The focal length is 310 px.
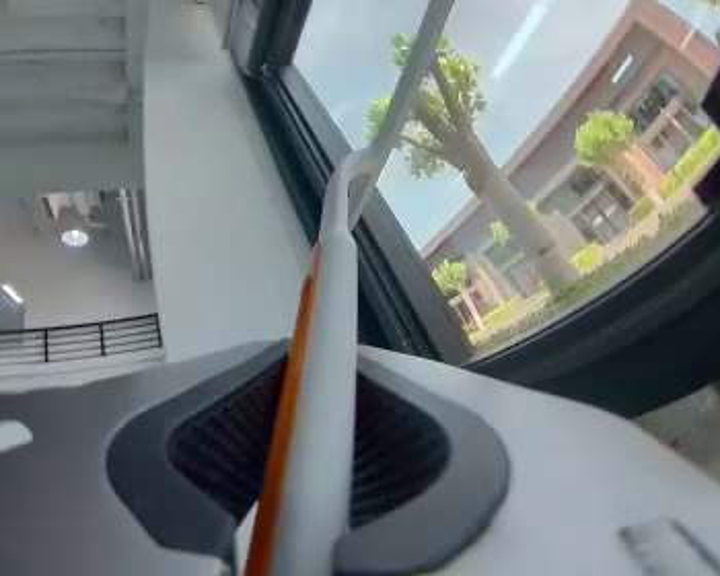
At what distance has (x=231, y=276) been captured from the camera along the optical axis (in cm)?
43.2

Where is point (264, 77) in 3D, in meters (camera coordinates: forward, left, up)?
(0.588, 0.222, 0.485)

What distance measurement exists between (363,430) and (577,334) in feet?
0.849

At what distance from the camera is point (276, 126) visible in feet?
1.886

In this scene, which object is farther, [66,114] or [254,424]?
[66,114]

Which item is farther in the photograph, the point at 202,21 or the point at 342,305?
the point at 202,21

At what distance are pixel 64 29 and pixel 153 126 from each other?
140.0 centimetres

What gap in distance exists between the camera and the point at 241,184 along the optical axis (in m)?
0.505

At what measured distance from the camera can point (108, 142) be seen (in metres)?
1.468

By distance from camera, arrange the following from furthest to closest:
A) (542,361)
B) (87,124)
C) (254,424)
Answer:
(87,124) → (542,361) → (254,424)

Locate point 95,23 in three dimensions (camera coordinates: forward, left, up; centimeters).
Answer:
(80.8, 129.7, 119.3)

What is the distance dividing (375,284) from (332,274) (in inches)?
13.28

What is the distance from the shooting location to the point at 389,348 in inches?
17.73

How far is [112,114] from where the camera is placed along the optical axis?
1.295 metres

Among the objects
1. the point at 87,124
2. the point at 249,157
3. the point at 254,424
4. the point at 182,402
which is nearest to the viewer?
the point at 182,402

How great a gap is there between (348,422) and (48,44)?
2.057 meters

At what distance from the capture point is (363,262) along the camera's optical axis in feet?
1.503

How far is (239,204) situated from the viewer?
48.6 cm

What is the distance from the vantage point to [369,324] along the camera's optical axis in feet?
1.514

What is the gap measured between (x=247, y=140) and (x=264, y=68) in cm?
21.7

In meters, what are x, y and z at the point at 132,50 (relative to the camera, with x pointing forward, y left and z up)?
(0.942, 1.092, 1.066)

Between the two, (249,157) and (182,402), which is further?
(249,157)
